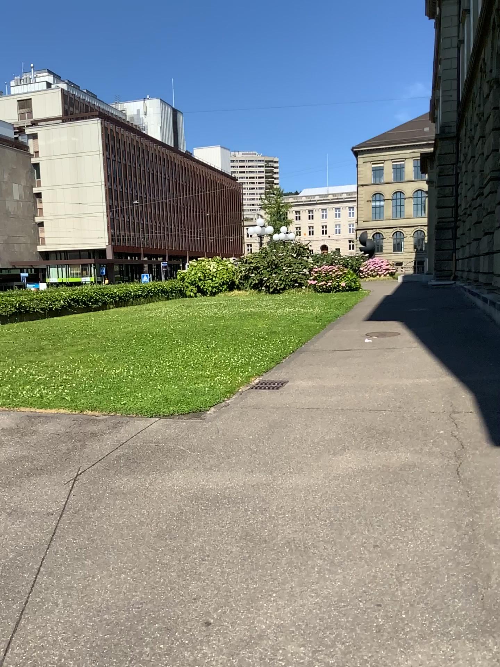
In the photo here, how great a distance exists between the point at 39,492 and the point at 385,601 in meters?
2.33

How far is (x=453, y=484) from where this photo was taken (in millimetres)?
3533

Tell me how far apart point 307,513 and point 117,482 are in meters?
1.41

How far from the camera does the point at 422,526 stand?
3.02 meters

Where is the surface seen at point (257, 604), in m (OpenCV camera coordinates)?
(0.04, 1.19, 2.37)

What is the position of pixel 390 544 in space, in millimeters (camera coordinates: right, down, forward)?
(730, 1124, 2850)

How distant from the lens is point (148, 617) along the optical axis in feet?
7.62

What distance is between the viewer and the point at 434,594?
7.86ft

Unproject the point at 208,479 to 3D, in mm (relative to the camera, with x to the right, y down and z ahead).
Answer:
(-284, 1074, 3879)

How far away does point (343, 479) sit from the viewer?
377 cm

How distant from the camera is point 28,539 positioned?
3.10 metres

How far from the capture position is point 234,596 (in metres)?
2.44

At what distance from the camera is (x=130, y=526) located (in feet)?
10.5

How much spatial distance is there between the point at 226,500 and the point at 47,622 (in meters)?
1.35

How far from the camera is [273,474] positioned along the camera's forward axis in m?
3.92
